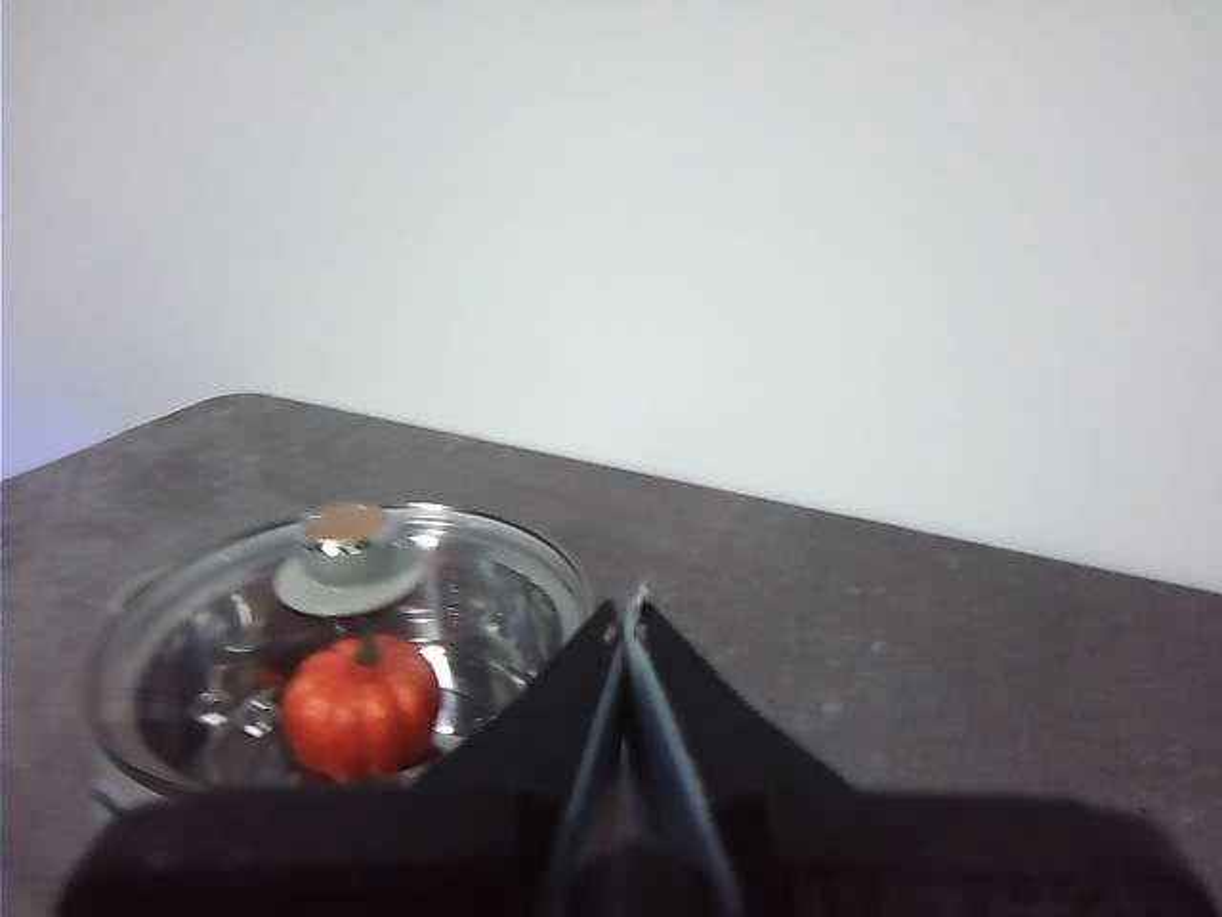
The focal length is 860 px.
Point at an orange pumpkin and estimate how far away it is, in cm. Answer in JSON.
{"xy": [363, 698], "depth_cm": 43.6}
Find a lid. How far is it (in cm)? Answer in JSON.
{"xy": [205, 640], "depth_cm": 48.0}
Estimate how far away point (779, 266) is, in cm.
77.1
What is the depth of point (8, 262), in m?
1.172
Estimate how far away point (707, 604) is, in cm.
69.4
